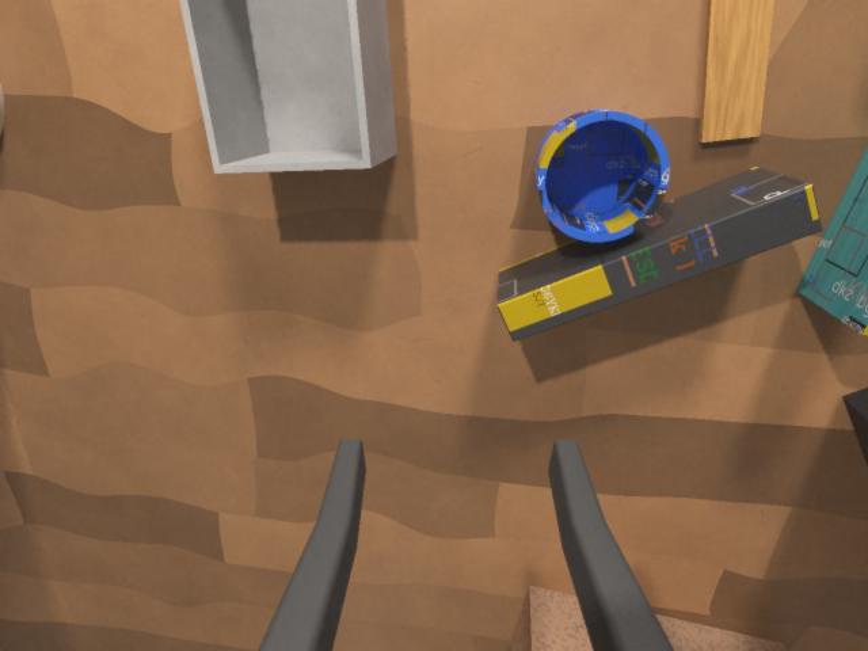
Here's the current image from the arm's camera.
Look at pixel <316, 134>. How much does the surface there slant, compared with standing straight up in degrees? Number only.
90
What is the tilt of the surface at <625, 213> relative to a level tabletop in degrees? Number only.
89
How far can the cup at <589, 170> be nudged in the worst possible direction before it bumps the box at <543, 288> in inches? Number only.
0.3
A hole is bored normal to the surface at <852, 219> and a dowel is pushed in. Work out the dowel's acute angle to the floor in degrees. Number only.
0
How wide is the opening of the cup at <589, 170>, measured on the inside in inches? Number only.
1.8
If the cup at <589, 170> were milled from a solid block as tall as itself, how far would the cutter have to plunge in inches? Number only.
1.7
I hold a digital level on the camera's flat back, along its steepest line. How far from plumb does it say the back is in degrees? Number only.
65
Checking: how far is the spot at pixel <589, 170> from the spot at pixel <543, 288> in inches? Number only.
2.7
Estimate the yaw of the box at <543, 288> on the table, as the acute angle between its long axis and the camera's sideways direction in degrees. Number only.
25
